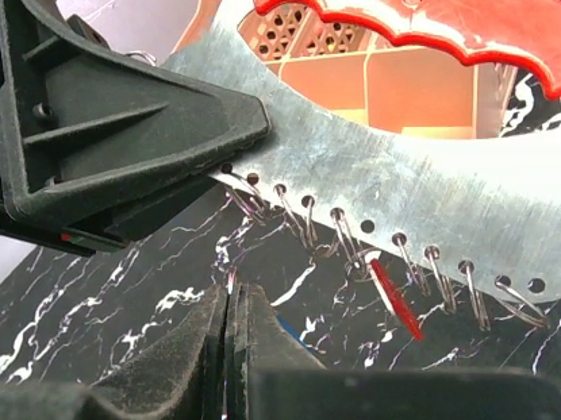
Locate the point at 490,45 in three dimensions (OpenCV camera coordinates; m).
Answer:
(0.059, -0.046, 0.154)

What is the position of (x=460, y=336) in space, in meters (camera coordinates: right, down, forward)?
(0.118, 0.083, 0.349)

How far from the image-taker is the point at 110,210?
18.9 cm

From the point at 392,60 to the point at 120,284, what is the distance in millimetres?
336

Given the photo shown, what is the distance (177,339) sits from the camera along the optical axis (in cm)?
9.8

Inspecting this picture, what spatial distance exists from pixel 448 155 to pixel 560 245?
0.124 ft

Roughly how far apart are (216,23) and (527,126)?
0.317 m

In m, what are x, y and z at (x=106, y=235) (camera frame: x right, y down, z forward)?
(-0.066, 0.010, 0.197)

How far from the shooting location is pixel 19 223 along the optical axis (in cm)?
16.8

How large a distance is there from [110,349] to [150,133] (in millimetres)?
373

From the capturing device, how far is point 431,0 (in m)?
0.161

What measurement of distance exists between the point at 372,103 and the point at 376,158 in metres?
0.274

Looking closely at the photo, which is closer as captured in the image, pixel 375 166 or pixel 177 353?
pixel 177 353

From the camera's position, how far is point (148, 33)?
0.663 m

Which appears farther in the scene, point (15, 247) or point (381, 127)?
point (15, 247)

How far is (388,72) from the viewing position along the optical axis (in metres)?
0.415

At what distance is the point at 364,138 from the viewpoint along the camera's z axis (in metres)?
0.161

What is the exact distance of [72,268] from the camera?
23.21 inches

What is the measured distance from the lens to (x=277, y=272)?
17.73 inches

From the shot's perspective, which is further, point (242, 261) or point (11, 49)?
point (242, 261)

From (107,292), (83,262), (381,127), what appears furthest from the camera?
(83,262)

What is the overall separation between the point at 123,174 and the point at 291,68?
1.037 feet

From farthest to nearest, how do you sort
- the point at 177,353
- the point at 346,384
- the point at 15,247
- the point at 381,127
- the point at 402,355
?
the point at 15,247 > the point at 381,127 > the point at 402,355 > the point at 177,353 > the point at 346,384
